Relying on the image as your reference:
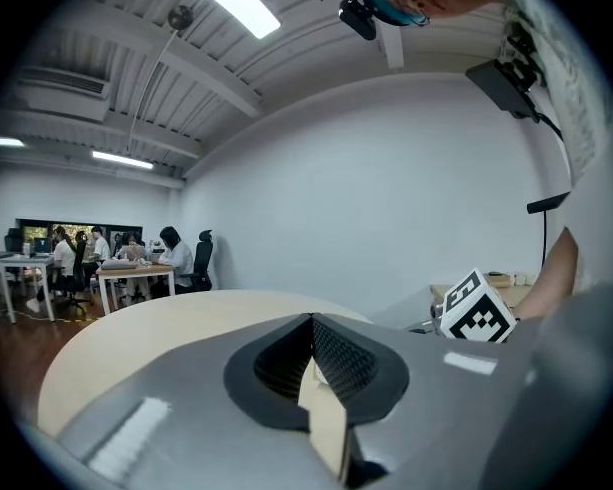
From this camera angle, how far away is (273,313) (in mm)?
573

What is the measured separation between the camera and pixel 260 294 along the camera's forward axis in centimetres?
77.9

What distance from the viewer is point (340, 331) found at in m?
0.082

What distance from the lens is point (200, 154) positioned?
230.1cm

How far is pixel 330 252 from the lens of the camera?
1268 millimetres

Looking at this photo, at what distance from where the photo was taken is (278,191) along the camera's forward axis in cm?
152.4

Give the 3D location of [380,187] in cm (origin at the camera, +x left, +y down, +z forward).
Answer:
(-57.2, -44.7, 106.0)

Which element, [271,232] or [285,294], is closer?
[285,294]

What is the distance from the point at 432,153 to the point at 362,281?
45.47 inches

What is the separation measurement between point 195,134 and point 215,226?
1826 millimetres

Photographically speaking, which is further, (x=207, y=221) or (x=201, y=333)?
(x=207, y=221)

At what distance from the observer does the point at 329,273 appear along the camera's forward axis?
50.11 inches

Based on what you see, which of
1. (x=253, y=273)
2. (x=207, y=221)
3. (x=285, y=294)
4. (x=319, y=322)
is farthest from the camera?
(x=207, y=221)

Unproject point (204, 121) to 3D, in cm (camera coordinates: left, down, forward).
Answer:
(165.8, -200.0, 176.4)

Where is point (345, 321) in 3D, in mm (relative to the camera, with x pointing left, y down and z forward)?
(-27, 52, 95)

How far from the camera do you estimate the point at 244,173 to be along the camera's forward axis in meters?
1.791

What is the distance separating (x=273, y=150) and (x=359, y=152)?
3.232 ft

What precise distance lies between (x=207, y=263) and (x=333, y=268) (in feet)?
5.425

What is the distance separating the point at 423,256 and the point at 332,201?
83.4cm

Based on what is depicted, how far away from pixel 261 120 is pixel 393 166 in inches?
65.62

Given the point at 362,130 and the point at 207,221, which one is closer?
the point at 362,130

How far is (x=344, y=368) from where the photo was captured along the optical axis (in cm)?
7.1

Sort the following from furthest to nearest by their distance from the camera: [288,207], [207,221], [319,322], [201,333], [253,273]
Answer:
[207,221] → [253,273] → [288,207] → [201,333] → [319,322]
